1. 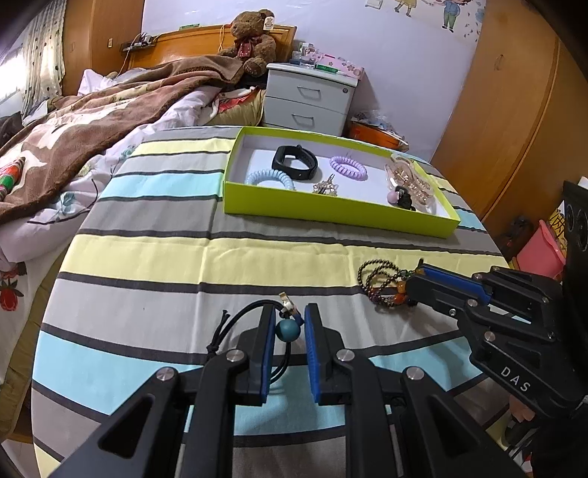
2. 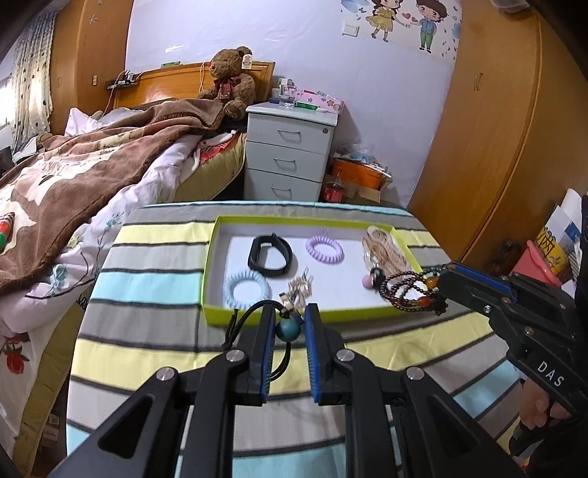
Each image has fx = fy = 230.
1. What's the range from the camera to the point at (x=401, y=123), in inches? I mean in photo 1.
47.8 in or so.
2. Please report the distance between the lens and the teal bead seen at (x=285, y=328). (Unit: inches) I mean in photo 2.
Estimated at 4.4 in.
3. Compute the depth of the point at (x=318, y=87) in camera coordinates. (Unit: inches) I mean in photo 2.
The depth is 46.2 in.
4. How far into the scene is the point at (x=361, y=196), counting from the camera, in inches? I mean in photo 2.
It's 47.8 in away.
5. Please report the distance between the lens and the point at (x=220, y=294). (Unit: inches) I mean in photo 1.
That's 6.0 in.
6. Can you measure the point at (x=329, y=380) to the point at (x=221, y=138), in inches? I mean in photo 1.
I get 13.7 in.
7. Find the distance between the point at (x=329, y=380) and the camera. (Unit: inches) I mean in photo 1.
Depth: 2.7 in.
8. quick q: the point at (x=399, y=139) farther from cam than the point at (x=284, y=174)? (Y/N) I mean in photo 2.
Y
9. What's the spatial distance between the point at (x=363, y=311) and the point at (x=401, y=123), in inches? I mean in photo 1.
57.5 in
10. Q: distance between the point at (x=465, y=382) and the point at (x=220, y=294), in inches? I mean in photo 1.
8.7 in
